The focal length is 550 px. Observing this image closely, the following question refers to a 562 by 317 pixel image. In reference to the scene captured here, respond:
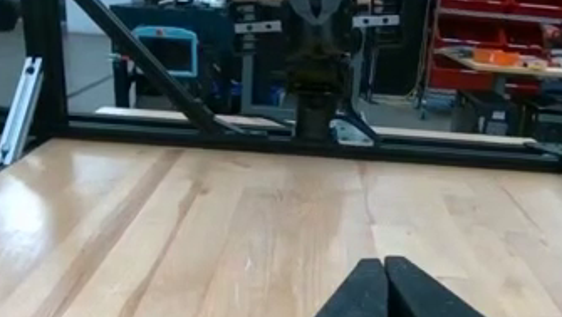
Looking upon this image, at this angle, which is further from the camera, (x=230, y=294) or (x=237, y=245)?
(x=237, y=245)

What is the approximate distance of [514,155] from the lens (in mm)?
747

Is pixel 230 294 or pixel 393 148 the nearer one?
pixel 230 294

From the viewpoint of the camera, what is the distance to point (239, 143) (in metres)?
0.752

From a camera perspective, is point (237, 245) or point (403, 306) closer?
point (403, 306)

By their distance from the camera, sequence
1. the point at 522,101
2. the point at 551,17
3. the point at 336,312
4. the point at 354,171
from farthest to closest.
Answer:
the point at 551,17
the point at 522,101
the point at 354,171
the point at 336,312

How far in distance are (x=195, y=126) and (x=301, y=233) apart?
0.294 meters

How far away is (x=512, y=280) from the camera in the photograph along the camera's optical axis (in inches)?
17.88

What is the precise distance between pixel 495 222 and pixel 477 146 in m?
0.231

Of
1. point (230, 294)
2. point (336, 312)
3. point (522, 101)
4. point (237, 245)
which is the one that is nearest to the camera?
point (336, 312)

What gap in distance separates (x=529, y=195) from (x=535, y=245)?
0.146m

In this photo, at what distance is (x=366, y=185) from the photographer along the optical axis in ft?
2.146

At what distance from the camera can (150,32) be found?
8.837 ft

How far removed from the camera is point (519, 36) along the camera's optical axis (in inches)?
145.99

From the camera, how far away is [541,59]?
10.563ft

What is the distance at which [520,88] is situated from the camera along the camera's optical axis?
3110mm

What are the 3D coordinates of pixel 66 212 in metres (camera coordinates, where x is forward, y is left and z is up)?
(0.545, 0.208, -0.053)

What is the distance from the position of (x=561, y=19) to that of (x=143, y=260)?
12.867 feet

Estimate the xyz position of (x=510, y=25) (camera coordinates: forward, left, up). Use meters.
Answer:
(3.705, -1.609, 0.925)

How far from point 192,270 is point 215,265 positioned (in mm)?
21

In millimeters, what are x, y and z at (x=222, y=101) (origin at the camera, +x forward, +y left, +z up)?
(2909, 301, 295)

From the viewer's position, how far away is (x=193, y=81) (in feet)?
9.079

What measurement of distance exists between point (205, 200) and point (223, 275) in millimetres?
159
